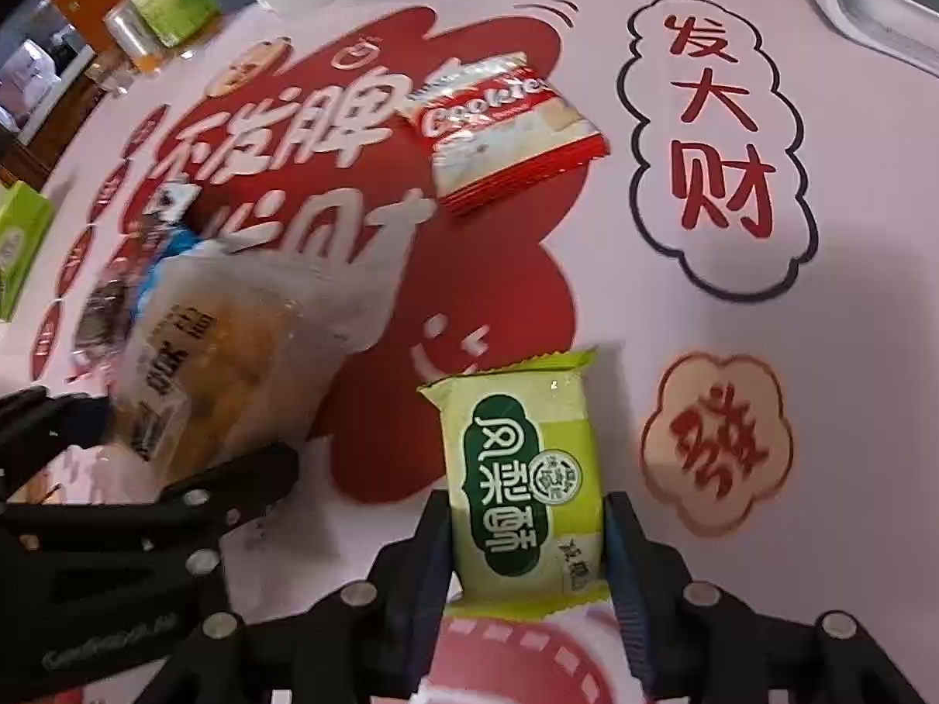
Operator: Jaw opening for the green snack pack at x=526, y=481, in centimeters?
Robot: 4
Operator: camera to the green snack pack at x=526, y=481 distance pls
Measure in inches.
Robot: 4
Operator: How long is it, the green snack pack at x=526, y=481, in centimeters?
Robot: 6
